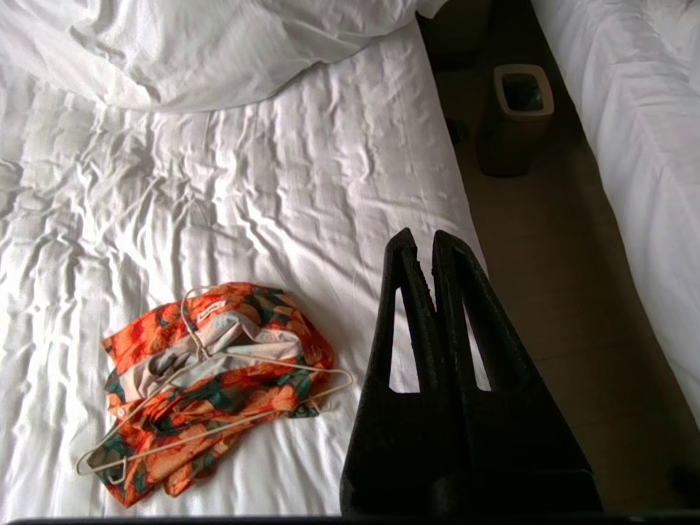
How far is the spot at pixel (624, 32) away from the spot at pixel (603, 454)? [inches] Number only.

42.7

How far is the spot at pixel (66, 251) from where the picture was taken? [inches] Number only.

34.9

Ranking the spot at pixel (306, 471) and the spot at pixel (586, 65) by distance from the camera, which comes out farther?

spot at pixel (586, 65)

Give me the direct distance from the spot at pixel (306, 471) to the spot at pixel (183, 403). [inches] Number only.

7.9

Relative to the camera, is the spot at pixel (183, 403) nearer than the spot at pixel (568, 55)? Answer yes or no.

yes

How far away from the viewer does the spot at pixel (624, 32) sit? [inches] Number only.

43.2

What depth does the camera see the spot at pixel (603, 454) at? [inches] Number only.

46.7

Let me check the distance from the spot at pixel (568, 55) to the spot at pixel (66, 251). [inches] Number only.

53.3

